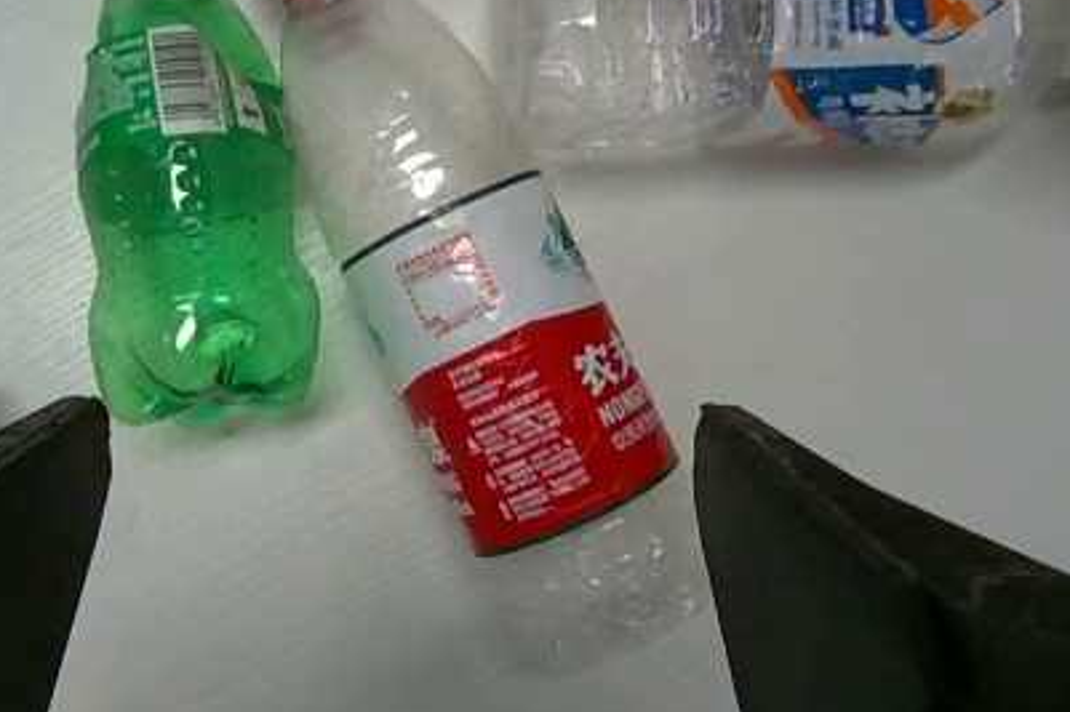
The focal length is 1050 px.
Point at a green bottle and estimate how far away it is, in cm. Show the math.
Location: (206, 297)
Opposite edges: (79, 159), (290, 145)
Apparent span = sqrt((290 - 79)**2 + (159 - 145)**2) = 211 px
Actual span ~ 5.6 cm
Depth = focal length * actual span / apparent span = 1050 * 5.6 / 211 = 27.9 cm
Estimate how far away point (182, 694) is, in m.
0.32
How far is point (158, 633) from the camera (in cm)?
31.6
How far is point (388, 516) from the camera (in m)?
0.32
